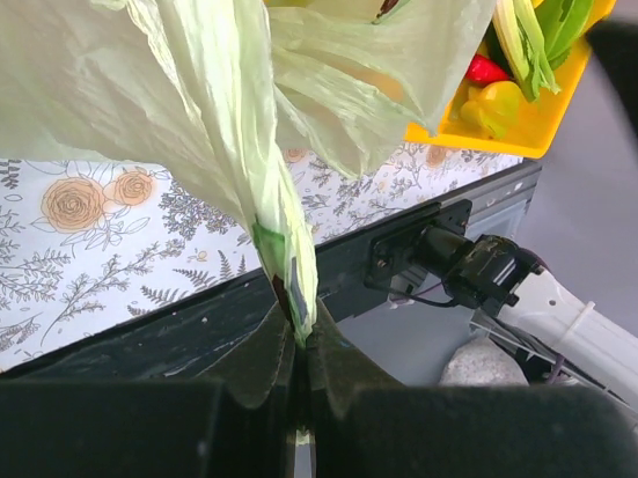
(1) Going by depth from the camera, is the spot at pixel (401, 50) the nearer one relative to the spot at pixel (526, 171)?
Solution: Yes
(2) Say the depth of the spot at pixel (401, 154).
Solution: 50.9 cm
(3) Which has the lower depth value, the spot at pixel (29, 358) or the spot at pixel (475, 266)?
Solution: The spot at pixel (29, 358)
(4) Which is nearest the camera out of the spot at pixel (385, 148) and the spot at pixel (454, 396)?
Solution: The spot at pixel (454, 396)
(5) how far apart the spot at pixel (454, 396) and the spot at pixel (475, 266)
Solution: 51.5 cm
